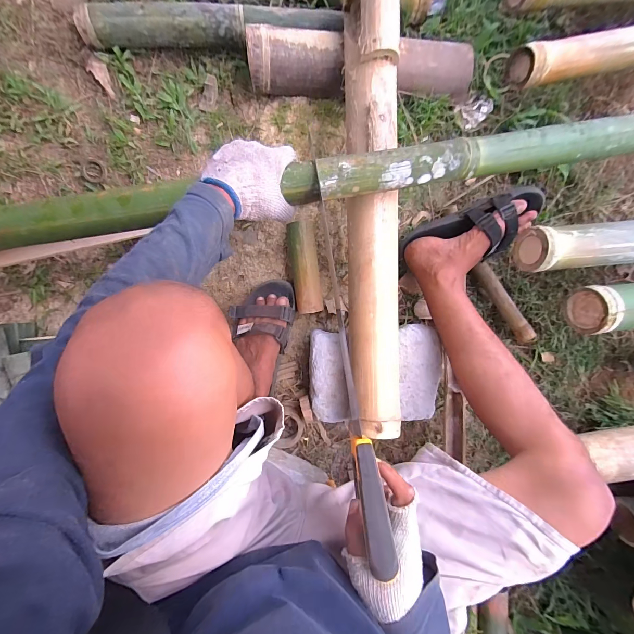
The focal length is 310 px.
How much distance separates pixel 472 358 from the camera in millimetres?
526

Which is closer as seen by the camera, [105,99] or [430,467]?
[430,467]

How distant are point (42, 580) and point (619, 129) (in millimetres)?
791

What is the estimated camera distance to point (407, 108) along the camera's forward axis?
651 millimetres

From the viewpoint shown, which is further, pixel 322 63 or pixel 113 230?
pixel 322 63

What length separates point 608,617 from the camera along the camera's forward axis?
60.9cm

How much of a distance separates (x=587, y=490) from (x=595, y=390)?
0.37 metres

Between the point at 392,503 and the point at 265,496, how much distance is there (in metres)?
0.17

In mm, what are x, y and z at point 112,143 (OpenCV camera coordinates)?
(-405, -343, 614)

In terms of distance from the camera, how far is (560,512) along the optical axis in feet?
1.28

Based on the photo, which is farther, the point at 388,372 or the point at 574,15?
the point at 574,15

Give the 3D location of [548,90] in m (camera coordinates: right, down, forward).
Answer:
(0.505, -0.494, 0.677)

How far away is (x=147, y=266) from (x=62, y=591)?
251 mm

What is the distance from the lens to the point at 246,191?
1.307 feet

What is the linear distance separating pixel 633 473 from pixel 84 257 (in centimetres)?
107.0

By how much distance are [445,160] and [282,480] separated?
1.725 ft

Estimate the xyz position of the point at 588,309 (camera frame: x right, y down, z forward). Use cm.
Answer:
(46.0, -1.3, 52.5)

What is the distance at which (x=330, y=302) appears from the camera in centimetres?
64.9

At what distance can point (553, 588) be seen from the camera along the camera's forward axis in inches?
26.00

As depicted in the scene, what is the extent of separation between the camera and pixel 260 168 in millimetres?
410

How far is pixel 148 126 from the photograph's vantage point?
63.0 cm

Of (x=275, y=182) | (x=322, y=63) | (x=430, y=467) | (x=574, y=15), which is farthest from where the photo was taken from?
(x=574, y=15)

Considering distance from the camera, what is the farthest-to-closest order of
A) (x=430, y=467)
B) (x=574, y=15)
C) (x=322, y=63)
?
(x=574, y=15), (x=322, y=63), (x=430, y=467)
